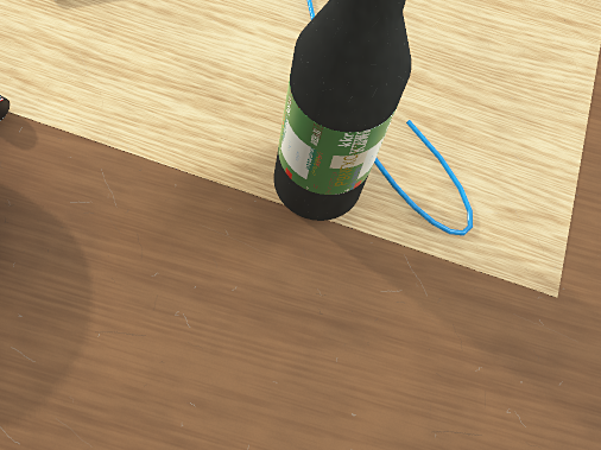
The spot at pixel (326, 419) is at a depth of 44 centimetres.
The bottle seen at (352, 62) and the spot at pixel (298, 70) sit about 3 centimetres from each other.
The picture puts the spot at pixel (298, 70) at a depth of 36 centimetres.
Between the spot at pixel (291, 172) and the spot at pixel (360, 48), the greater distance from the camera belongs to the spot at pixel (291, 172).
The estimated depth of the bottle seen at (352, 62) from the camera is 34 centimetres.
The estimated depth of the spot at pixel (422, 417) from the camera is 44 centimetres.
Between the spot at pixel (599, 445) and the spot at pixel (365, 24), the greater distance from the camera belongs to the spot at pixel (599, 445).
